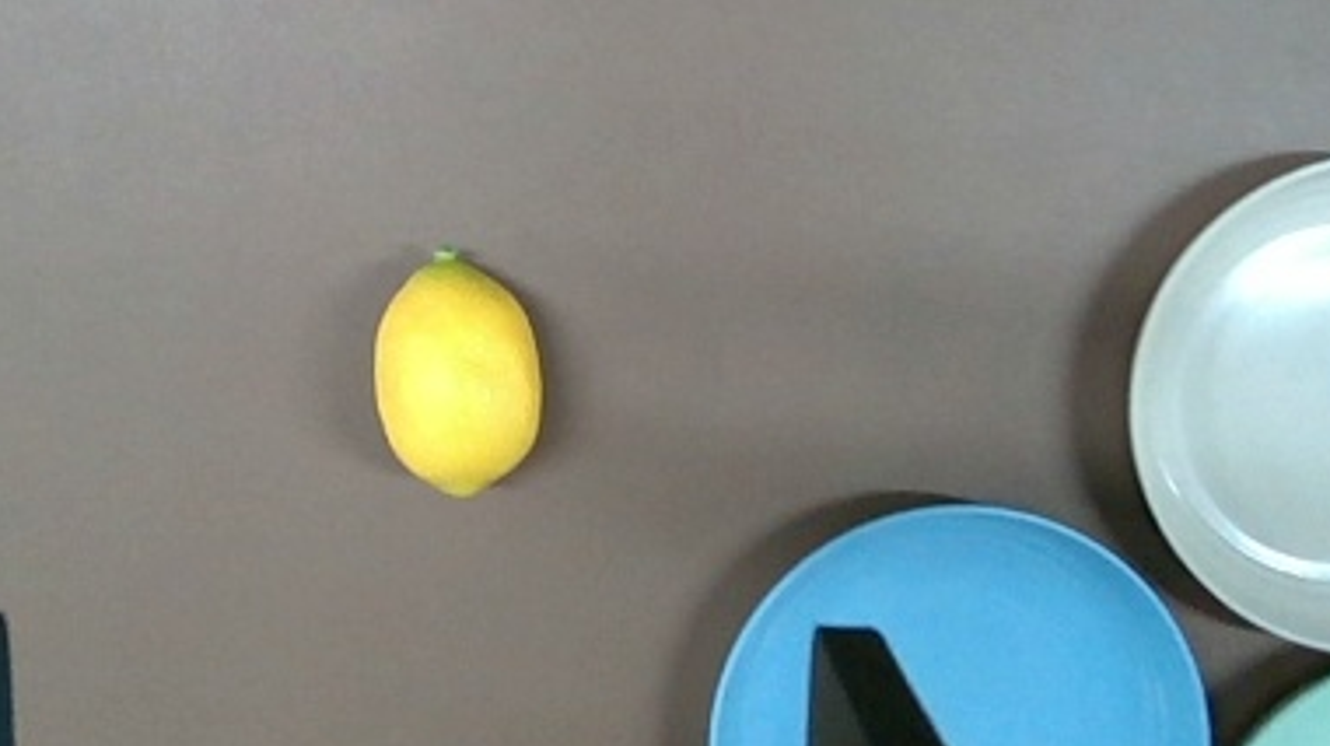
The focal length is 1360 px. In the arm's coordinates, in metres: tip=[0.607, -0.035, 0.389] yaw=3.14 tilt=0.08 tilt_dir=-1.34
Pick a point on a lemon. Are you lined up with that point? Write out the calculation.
Lemon: pixel (460, 358)
Going straight down, the gripper lands at: (489, 341)
Gap right in the image ~ -0.011 m
Gap up in the image ~ -0.006 m
Image right, in the arm's axes = (cos(yaw), sin(yaw)) = (cos(3.14), sin(3.14)) = (-1.000, 0.002)
Image up, in the arm's axes = (-sin(yaw), cos(yaw)) = (-0.002, -1.000)
Move = gap right * image right + gap up * image up = -0.011 * (-1.000, 0.002) + (-0.006) * (-0.002, -1.000) = (0.011, 0.006) m
Goal = tip + move = (0.607, -0.035) + (0.011, 0.006) = (0.618, -0.029) m
Length of the move = sqrt(0.011**2 + 0.006**2) = 0.013 m
Lined up (within 0.02 m)? 0.013 < 0.02, so yes
